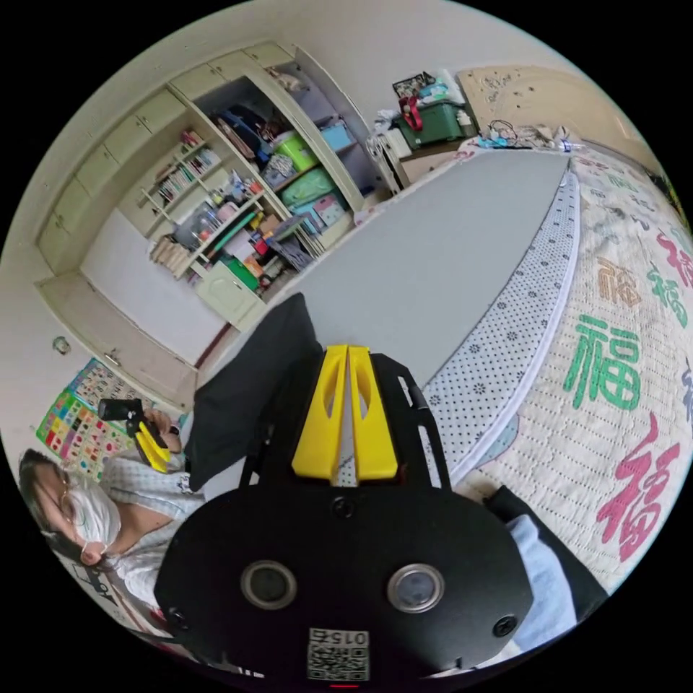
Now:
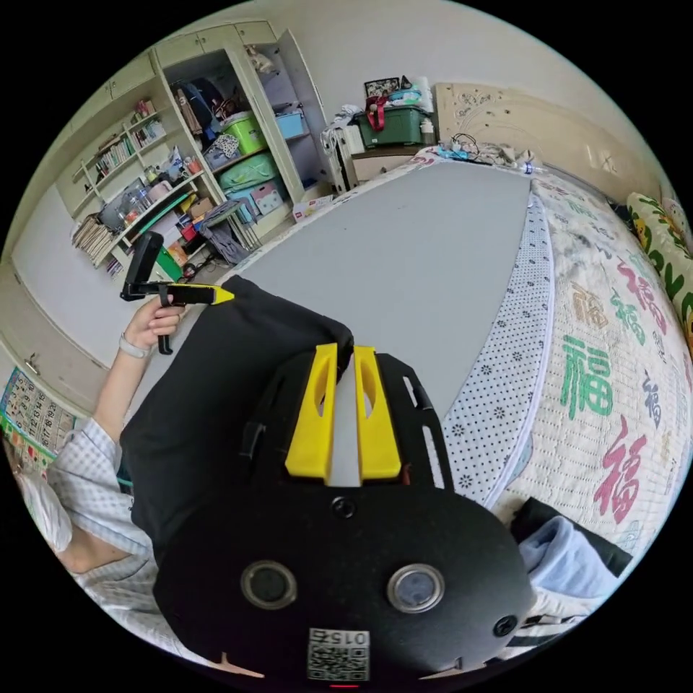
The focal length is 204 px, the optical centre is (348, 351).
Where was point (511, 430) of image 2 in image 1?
[490, 407]
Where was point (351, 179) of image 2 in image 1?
[404, 182]
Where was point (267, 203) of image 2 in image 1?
[330, 214]
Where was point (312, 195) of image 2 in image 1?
[372, 202]
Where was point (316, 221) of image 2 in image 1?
[363, 229]
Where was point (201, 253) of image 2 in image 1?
[275, 265]
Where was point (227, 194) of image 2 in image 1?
[290, 210]
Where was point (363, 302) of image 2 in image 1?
[382, 297]
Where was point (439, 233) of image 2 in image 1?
[460, 227]
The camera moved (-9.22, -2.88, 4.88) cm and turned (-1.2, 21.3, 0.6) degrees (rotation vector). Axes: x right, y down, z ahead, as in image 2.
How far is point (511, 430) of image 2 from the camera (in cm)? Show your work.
Same point in image 1: (490, 407)
Lens distortion: too large to triangulate
Depth by eye ≈ 15.2 cm
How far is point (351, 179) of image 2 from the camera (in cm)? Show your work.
Same point in image 1: (404, 182)
Lens distortion: too large to triangulate
Depth by eye ≈ 155.9 cm
